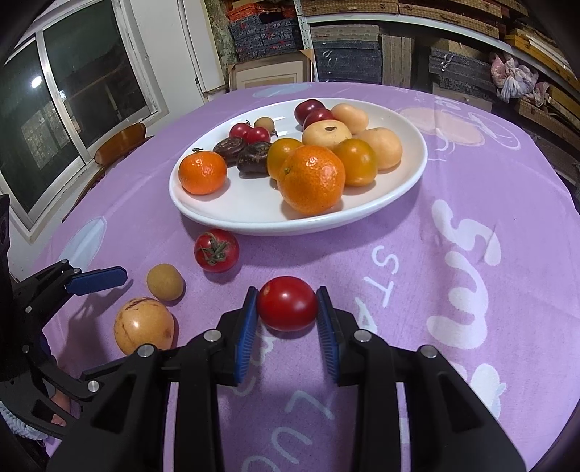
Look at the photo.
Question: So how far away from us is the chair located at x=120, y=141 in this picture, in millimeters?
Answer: 768 mm

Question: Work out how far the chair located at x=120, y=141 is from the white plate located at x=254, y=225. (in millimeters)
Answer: 1105 mm

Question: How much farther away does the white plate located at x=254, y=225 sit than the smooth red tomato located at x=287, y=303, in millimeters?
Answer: 21 mm

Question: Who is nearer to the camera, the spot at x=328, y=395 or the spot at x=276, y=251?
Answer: the spot at x=328, y=395

